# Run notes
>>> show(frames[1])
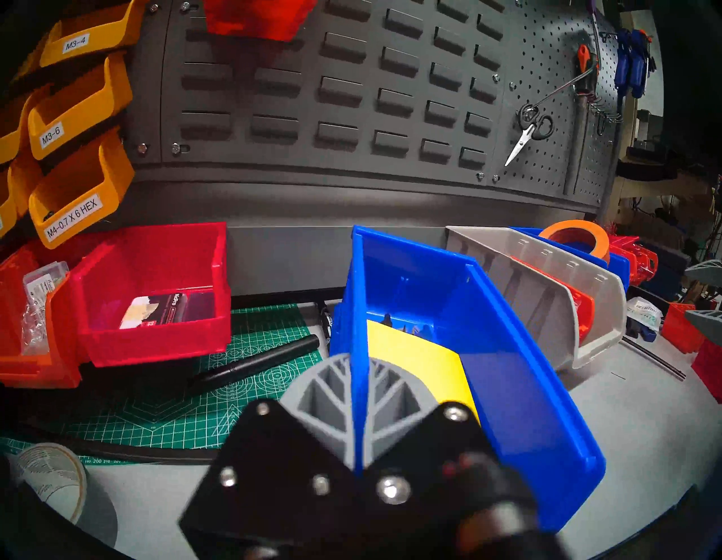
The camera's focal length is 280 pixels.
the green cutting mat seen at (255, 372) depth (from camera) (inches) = 11.8
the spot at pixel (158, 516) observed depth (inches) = 5.8
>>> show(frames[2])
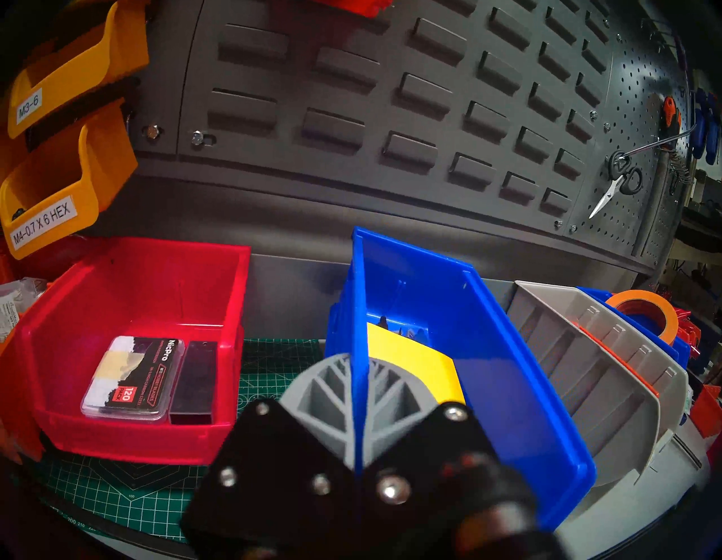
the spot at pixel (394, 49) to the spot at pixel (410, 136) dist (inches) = 2.9
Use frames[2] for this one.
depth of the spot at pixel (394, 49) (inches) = 7.9
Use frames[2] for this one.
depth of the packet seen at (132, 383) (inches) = 5.5
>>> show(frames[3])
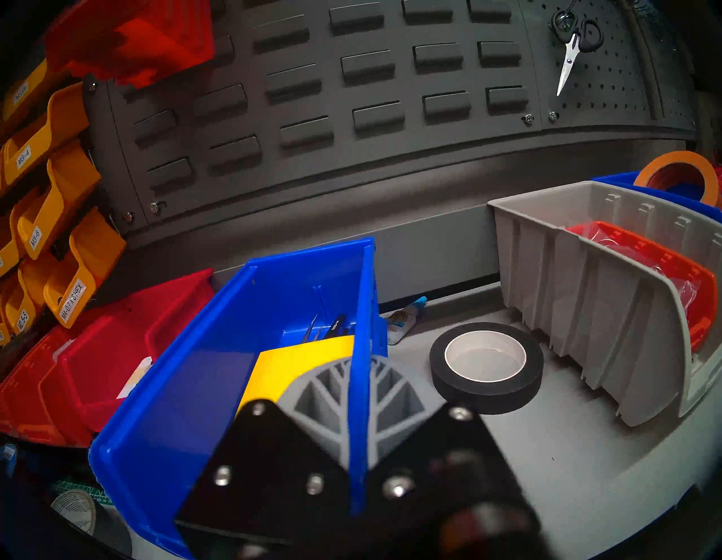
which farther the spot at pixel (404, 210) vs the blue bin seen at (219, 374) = spot at pixel (404, 210)
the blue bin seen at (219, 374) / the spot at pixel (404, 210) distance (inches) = 9.7
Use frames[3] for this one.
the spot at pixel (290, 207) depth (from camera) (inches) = 11.6
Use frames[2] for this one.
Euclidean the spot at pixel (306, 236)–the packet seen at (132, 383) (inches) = 8.7
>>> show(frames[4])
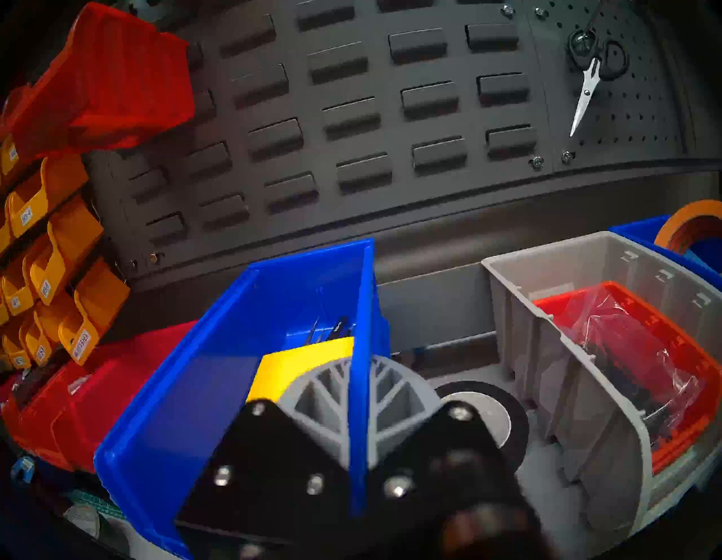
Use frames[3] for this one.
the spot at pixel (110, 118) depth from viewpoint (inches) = 8.7
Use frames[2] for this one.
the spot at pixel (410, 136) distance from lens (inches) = 9.4
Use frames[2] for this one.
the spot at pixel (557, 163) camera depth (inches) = 11.8
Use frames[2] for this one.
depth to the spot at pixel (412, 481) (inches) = 2.0
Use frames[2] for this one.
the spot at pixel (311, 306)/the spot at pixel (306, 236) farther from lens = spot at pixel (306, 236)
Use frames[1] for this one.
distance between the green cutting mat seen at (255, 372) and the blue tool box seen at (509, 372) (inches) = 10.2
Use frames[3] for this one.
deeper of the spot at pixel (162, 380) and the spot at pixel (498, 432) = spot at pixel (498, 432)
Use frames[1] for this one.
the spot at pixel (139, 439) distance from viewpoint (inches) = 8.0
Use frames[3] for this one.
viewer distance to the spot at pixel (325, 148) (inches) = 10.5
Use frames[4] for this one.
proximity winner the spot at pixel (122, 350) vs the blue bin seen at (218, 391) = blue bin seen at (218, 391)
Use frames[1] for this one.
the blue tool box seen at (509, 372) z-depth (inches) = 6.0
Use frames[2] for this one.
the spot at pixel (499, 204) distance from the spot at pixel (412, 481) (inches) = 12.4
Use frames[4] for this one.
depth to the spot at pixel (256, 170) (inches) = 10.0
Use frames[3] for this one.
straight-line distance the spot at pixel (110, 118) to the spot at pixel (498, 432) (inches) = 18.9
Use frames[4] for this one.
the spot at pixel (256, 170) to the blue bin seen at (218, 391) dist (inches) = 7.9
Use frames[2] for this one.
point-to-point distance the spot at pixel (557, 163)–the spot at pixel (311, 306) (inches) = 13.1
